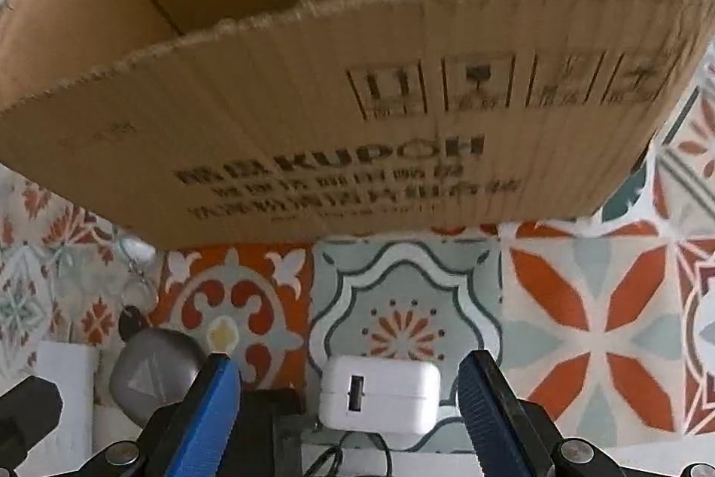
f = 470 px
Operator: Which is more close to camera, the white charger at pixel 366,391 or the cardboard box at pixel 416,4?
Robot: The cardboard box.
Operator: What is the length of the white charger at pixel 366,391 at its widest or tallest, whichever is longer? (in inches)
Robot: 1.7 in.
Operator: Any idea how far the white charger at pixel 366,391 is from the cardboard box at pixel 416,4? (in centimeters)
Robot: 13.1 cm.
